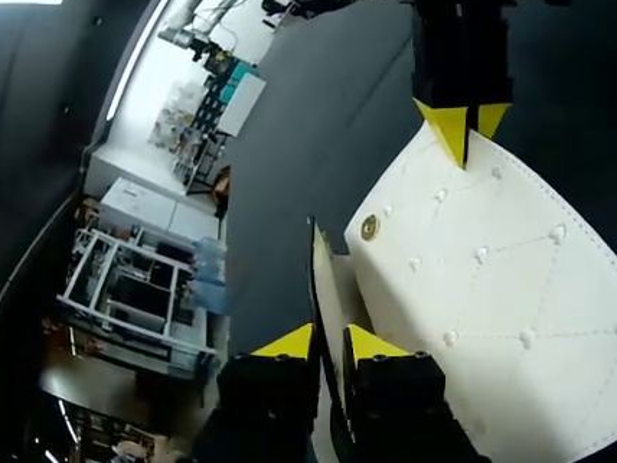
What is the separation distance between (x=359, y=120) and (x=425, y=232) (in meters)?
0.256

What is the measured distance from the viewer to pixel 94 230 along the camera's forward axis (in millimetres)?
3767

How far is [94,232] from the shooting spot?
12.119ft

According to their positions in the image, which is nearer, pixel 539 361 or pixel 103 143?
pixel 539 361

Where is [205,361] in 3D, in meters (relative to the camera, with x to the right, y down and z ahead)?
(-1.257, 1.561, 3.303)

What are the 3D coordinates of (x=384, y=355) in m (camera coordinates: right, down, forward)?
(0.022, 0.038, 0.085)

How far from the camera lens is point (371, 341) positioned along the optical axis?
0.098 metres

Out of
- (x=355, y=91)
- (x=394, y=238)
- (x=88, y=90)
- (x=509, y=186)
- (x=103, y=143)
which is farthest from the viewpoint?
(x=103, y=143)

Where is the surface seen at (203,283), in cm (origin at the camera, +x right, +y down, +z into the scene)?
(-116.4, 57.8, 322.7)

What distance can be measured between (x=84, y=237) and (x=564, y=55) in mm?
4921

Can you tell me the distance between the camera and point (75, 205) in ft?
14.348

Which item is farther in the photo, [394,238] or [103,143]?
[103,143]

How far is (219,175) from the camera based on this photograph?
5265 mm

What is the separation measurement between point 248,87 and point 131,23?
439.8 centimetres

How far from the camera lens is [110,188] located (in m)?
4.712

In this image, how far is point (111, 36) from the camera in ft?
11.755

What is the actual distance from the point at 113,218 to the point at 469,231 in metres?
5.175

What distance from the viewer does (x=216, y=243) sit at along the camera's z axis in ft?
13.096

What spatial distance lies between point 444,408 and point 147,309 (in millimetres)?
3922

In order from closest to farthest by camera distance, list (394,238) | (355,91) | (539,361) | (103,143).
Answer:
1. (539,361)
2. (394,238)
3. (355,91)
4. (103,143)

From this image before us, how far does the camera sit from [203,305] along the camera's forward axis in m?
3.215

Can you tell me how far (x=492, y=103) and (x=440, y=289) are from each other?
0.100 metres

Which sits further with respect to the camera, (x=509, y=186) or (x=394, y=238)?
(x=394, y=238)
